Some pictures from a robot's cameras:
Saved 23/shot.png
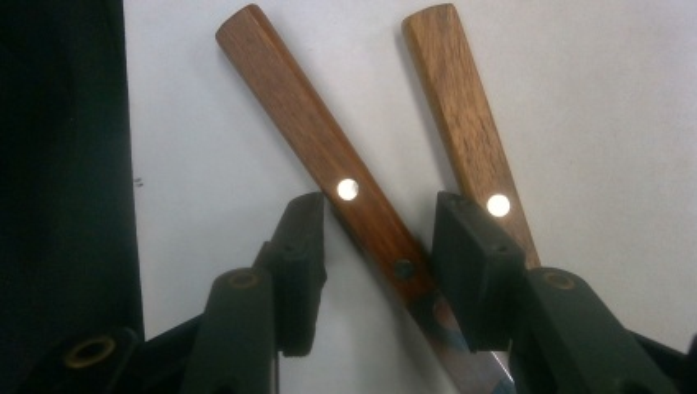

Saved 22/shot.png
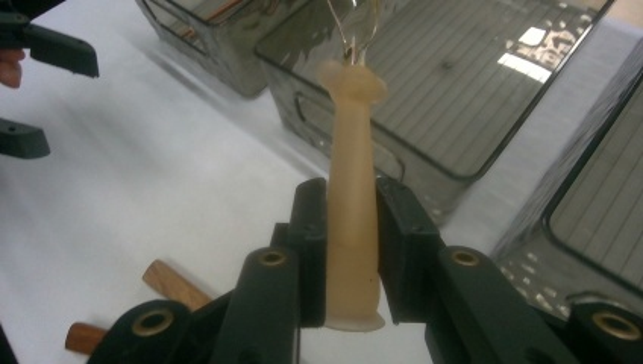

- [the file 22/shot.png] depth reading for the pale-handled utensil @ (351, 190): 81 mm
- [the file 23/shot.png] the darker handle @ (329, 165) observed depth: 101 mm
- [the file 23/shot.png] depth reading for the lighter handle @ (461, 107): 101 mm
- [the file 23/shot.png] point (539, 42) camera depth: 112 mm
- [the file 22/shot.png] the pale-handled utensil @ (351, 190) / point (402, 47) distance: 254 mm
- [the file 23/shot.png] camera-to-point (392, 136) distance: 111 mm
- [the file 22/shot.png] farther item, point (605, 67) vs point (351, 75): Point (605, 67)
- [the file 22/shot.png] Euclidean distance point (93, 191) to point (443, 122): 282 mm
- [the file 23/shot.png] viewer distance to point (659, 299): 109 mm
